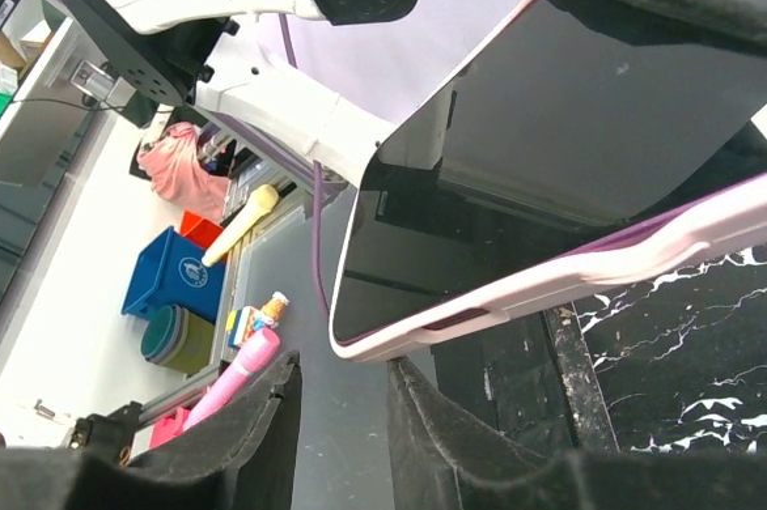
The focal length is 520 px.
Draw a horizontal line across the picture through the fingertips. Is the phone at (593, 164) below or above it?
above
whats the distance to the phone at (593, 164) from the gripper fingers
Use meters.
0.087
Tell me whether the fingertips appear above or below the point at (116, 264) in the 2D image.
below
